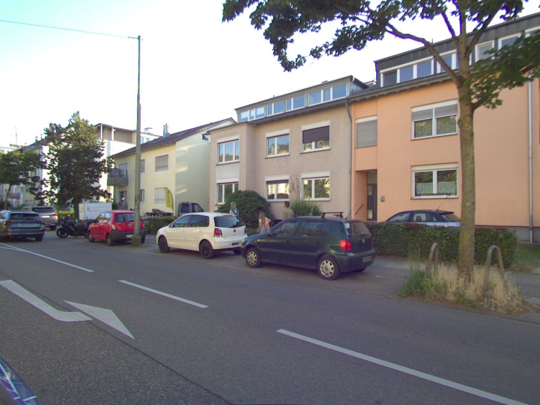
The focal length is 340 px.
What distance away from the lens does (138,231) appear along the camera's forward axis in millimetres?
14319

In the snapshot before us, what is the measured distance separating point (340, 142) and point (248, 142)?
23.7 ft

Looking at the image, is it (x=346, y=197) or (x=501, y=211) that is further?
(x=346, y=197)

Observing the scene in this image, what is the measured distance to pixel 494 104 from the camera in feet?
19.4

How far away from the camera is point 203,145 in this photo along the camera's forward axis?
3463 cm

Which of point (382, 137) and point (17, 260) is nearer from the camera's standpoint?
point (17, 260)

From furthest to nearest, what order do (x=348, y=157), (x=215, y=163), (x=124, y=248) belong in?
(x=215, y=163) > (x=348, y=157) > (x=124, y=248)

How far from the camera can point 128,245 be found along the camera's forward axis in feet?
49.8

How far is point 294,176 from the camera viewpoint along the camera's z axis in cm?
2251

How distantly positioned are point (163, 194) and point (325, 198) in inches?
744

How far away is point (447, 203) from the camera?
53.2 ft

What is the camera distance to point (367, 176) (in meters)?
20.8

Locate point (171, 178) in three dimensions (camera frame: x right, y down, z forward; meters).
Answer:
(-9.48, -2.29, 32.41)

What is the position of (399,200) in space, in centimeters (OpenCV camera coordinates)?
(679, -10, 1775)

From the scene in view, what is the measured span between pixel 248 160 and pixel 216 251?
14681 mm

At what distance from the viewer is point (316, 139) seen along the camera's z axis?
2160 centimetres

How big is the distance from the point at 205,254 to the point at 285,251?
11.5 ft

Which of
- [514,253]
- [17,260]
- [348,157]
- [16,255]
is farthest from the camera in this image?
[348,157]

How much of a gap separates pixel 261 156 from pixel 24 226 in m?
14.7

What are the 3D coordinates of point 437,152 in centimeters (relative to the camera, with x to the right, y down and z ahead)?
(824, -241, 1658)

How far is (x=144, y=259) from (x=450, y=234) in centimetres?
929

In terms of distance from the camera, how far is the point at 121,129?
46.0m
